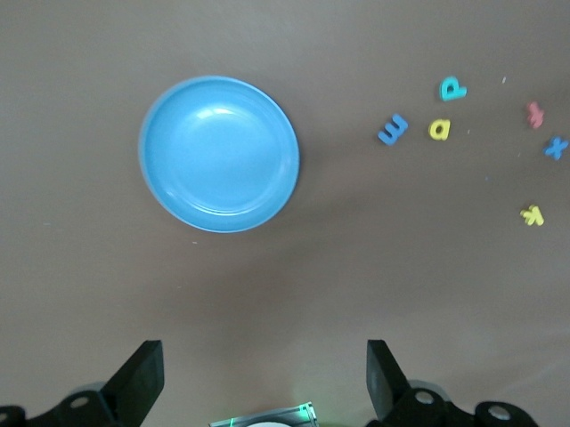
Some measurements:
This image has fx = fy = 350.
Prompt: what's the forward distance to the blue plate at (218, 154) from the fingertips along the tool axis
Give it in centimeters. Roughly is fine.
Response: The blue plate at (218, 154): 30 cm.

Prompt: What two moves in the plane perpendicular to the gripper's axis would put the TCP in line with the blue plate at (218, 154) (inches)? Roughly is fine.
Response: Move 3 in to the left and 5 in up.

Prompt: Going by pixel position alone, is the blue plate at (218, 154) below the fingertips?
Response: No.

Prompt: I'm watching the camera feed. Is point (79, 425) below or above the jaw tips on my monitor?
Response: In the picture, point (79, 425) is below the jaw tips.

